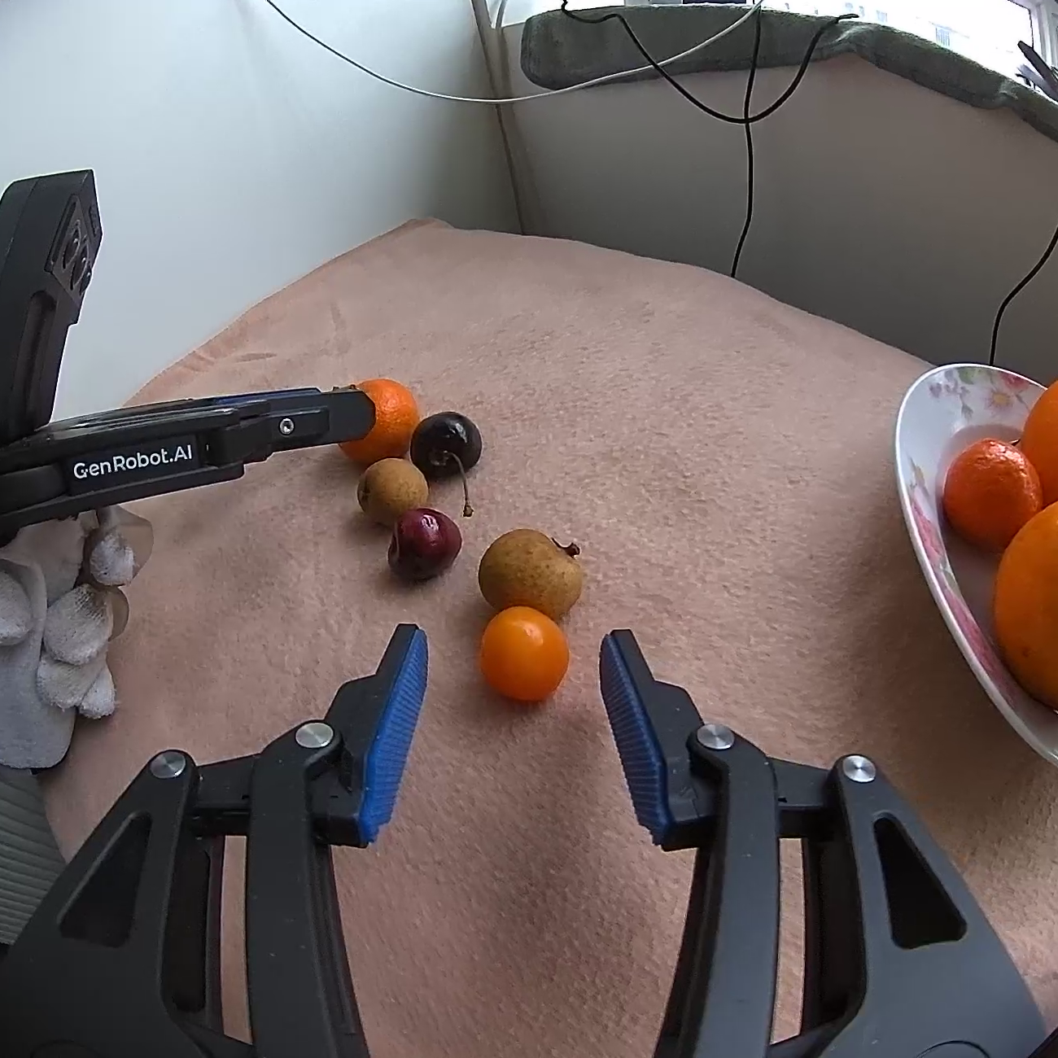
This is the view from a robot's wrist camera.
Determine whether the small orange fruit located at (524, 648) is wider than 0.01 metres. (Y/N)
Y.

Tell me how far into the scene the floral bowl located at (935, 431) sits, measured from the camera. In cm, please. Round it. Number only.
14

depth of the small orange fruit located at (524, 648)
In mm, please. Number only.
123

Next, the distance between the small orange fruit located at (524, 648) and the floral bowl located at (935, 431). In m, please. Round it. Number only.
0.17

